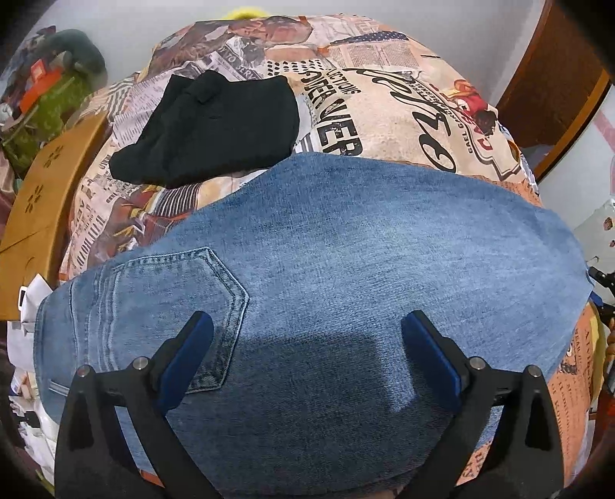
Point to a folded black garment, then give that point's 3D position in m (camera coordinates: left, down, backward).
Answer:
(208, 127), at (0.140, -0.168, -0.279)

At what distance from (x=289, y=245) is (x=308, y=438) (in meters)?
0.119

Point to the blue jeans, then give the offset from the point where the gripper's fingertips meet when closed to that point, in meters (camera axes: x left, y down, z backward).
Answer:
(327,269), offset (-0.012, -0.022, -0.011)

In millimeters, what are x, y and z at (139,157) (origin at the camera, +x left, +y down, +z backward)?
(226, -120, -240)

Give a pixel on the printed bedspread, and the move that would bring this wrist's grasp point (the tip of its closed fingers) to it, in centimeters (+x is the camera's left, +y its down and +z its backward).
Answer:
(384, 115), offset (-8.8, -18.7, -10.2)

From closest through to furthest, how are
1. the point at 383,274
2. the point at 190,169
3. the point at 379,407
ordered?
the point at 379,407 < the point at 383,274 < the point at 190,169

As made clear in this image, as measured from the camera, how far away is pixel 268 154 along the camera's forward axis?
256mm

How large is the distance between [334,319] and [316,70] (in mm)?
477

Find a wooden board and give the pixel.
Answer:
[42,184]

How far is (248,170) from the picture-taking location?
267 millimetres

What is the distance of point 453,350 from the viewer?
2.84 inches

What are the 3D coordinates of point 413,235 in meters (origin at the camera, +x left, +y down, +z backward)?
(-0.070, -0.008, -0.146)

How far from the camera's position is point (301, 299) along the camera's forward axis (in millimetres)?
133

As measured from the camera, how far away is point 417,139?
9.29 inches

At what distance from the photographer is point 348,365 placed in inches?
4.02

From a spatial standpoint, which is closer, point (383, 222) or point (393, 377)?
point (393, 377)

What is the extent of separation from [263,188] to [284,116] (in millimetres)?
157

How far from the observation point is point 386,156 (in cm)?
21.8

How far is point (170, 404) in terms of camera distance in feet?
0.187

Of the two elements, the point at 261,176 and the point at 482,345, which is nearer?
the point at 482,345

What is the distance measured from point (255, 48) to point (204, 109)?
22.5 cm
